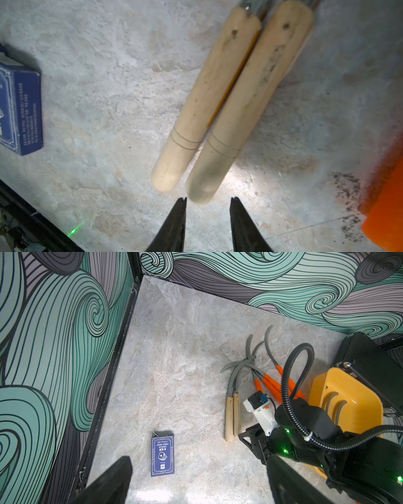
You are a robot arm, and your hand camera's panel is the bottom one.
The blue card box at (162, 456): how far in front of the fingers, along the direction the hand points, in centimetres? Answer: 18.8 centimetres.
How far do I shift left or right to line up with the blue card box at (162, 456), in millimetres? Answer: 96 millimetres to the left.
